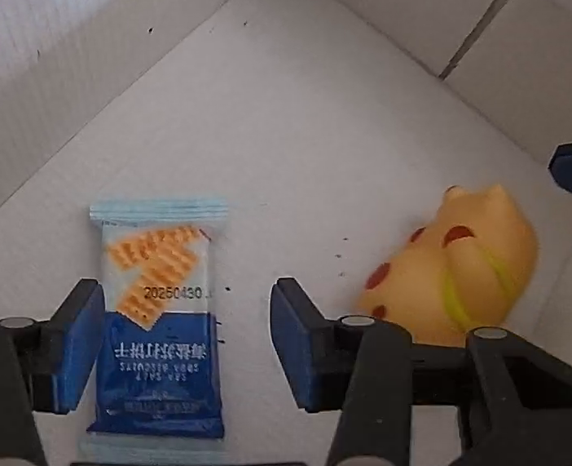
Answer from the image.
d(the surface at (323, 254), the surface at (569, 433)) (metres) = 0.173
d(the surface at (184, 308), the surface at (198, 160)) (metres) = 0.064
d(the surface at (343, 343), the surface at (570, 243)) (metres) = 0.199
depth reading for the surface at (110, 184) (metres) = 0.228
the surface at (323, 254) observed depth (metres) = 0.240
